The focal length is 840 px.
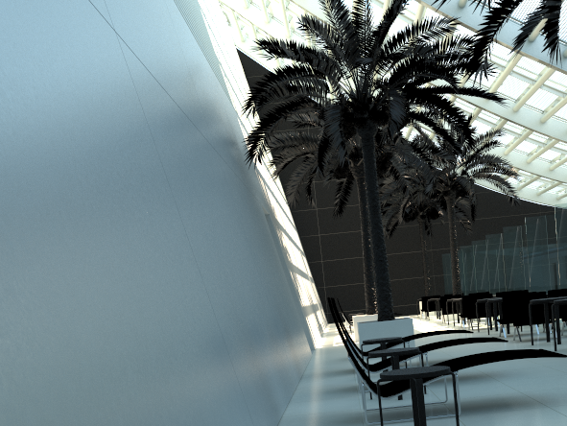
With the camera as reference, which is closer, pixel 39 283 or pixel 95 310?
pixel 39 283

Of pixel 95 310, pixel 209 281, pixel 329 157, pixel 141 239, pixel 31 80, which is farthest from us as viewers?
pixel 329 157

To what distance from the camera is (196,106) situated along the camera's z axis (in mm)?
10941

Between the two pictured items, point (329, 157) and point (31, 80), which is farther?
point (329, 157)

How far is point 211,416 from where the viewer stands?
485 cm

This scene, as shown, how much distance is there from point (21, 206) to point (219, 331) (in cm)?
341

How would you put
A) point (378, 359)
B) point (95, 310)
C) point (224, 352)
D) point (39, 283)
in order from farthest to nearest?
point (378, 359) → point (224, 352) → point (95, 310) → point (39, 283)

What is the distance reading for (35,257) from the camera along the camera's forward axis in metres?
2.96

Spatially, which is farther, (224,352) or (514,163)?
(514,163)

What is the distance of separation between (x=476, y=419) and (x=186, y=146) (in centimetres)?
383

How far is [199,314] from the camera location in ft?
18.8

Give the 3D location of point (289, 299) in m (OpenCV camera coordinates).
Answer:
(0.10, 1.64, 16.15)

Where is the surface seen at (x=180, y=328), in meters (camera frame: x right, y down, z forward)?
(-0.60, 0.67, 4.93)

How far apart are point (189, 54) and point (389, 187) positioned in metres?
16.7

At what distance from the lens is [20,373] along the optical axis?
2440 mm

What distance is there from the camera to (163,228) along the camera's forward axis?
5.59m

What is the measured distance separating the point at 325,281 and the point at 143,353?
36.6m

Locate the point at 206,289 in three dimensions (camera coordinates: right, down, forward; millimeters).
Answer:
(-584, 576, 6456)

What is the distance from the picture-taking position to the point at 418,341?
18.7 meters

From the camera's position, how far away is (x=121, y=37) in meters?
6.82

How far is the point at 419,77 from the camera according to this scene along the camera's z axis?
15.3 meters

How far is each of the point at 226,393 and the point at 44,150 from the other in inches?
101

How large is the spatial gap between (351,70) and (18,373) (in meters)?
13.5
